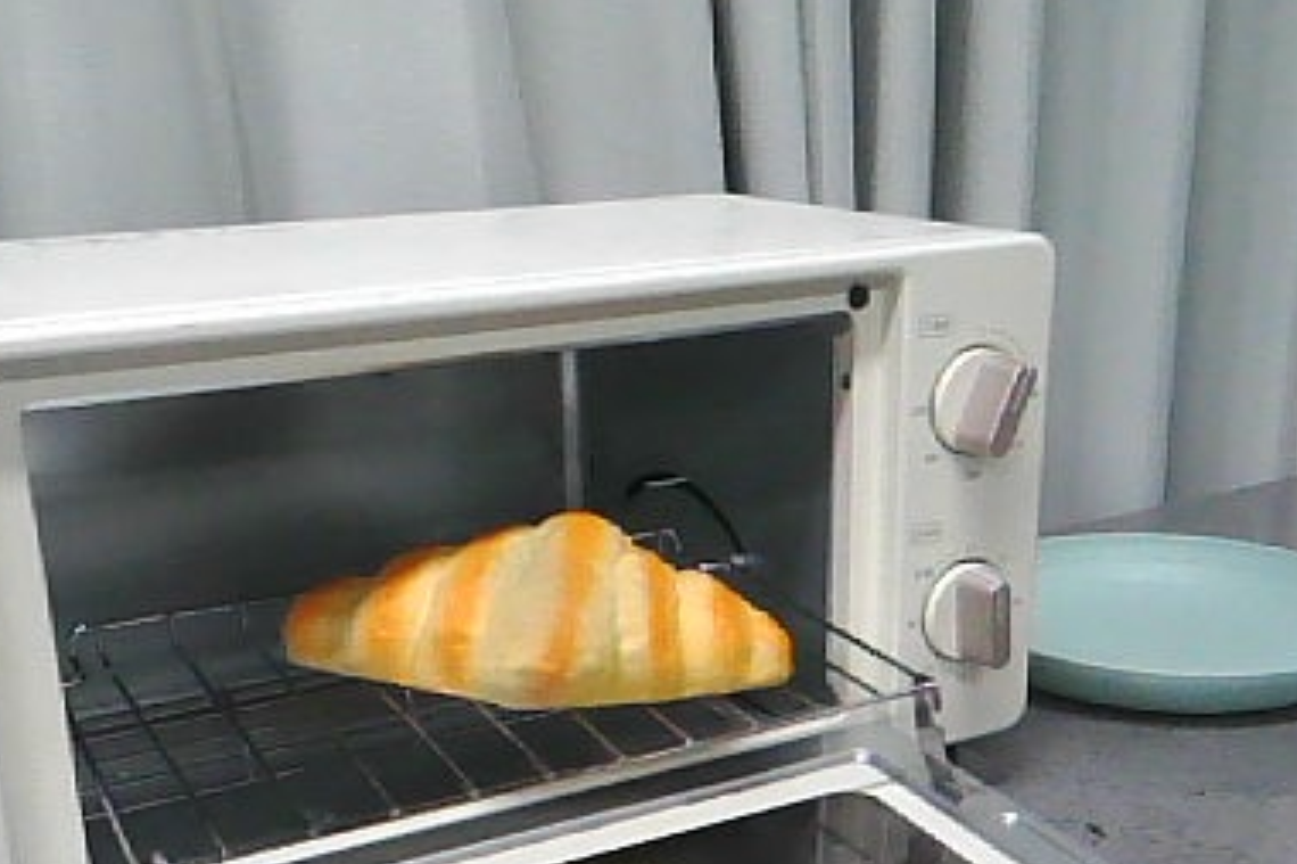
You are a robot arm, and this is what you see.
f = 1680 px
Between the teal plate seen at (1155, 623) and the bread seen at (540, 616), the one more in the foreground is the bread.
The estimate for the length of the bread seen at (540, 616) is 0.145 m.
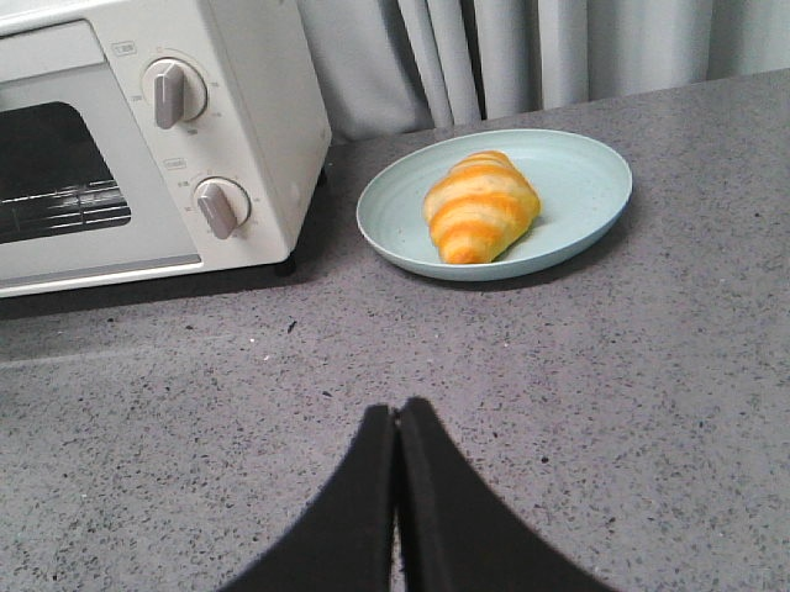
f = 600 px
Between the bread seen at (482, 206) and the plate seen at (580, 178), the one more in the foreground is the bread.
